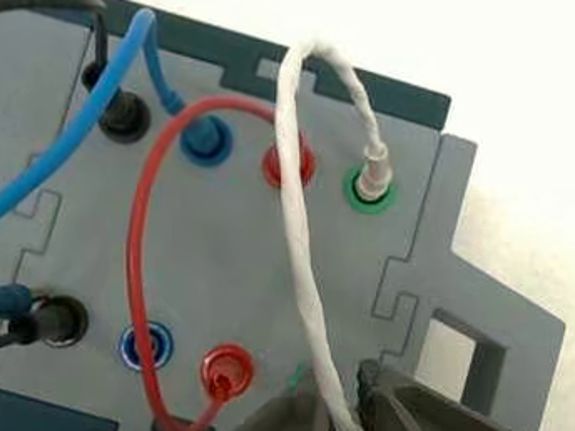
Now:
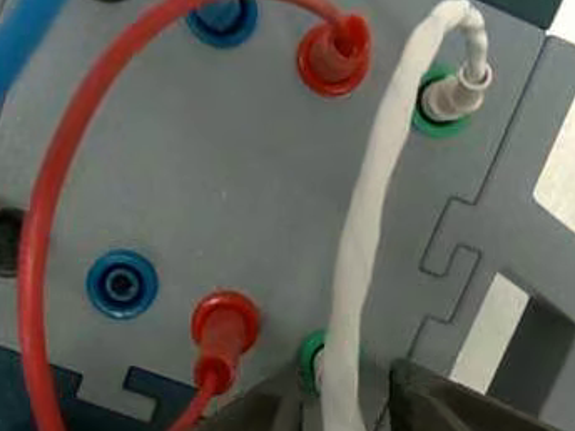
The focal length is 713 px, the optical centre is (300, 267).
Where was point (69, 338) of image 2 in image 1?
[107, 392]
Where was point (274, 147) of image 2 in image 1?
[253, 233]
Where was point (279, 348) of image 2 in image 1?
[271, 385]
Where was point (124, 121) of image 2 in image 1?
[142, 225]
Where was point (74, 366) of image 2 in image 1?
[111, 416]
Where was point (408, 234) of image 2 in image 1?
[360, 288]
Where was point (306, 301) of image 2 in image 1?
[290, 348]
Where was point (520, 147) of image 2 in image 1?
[435, 215]
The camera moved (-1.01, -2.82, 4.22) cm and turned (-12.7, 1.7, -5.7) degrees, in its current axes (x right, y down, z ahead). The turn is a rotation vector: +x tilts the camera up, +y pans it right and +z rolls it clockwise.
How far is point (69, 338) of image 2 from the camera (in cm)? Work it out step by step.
In image 1: (107, 392)
Lens distortion: small
With the camera's turn undone = (107, 392) rotated by (12.7, -1.7, 5.7) degrees = (83, 213)
Parallax in y = 213 - 338 = -125 px
Pixels from centre = 213 - 267 = -54 px
Depth = (focal length * move down - pixels from centre * move ahead) / parallax = (713 * (-2.82) - (-54) * 4.22) / (-125) = (-2010.66 - (-227.88)) / (-125) = -1782.78 / (-125) = 14.3 cm
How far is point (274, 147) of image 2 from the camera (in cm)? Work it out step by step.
In image 1: (253, 233)
Lens distortion: small
With the camera's turn undone = (253, 233) rotated by (12.7, -1.7, 5.7) degrees = (241, 64)
Parallax in y = 64 - 147 = -83 px
Pixels from centre = 64 - 267 = -203 px
Depth = (focal length * move down - pixels from centre * move ahead) / parallax = (713 * (-2.82) - (-203) * 4.22) / (-83) = (-2010.66 - (-856.66)) / (-83) = -1154 / (-83) = 13.9 cm
